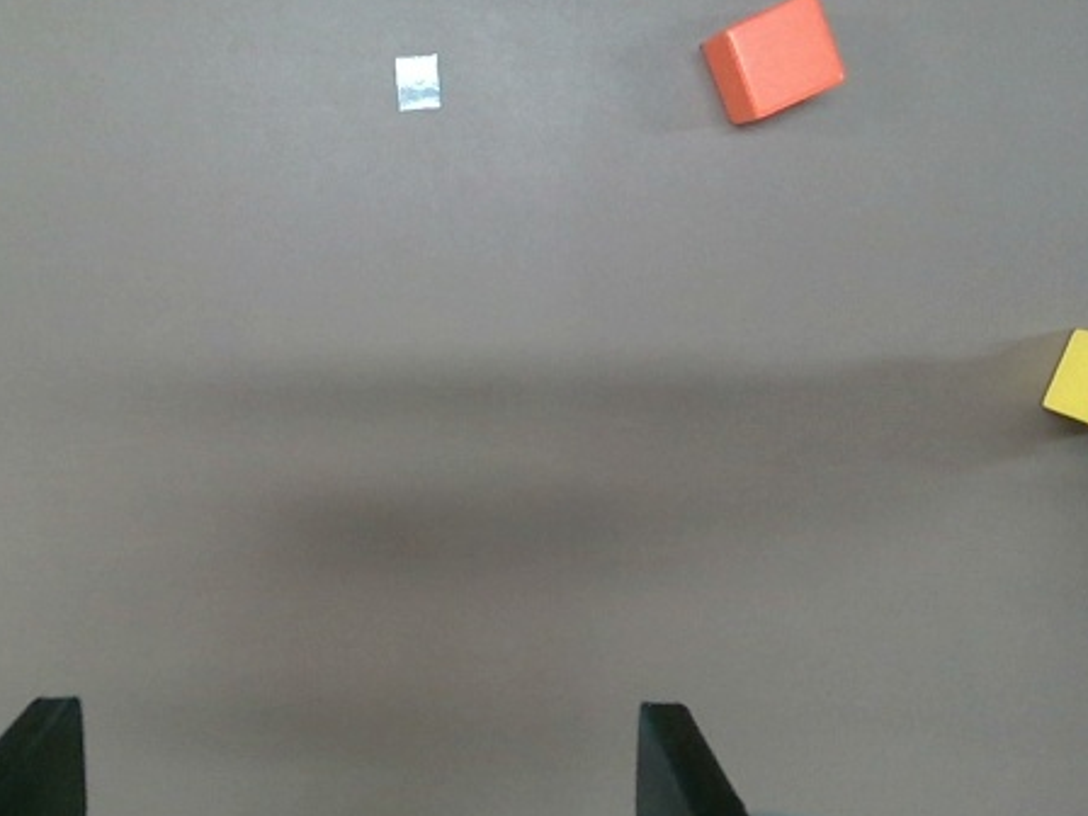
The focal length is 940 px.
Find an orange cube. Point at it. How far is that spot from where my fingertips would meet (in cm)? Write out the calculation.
Where the fingertips would meet: pixel (363, 723), depth ≈ 16.4 cm
Orange cube: pixel (773, 59), depth ≈ 48.0 cm
Forward = object depth - fingertip depth = 48.0 - 16.4 = 31.6 cm
Right of the fingertips ≈ 19.0 cm
Down from the fingertips ≈ -22.0 cm
Straight-line distance = √(forward² + right² + down²) = √(31.6² + 19.0² + (-22.0)²) = 42.9 cm
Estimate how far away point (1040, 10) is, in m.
0.520
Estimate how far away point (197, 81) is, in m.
0.542
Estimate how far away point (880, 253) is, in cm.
54.7
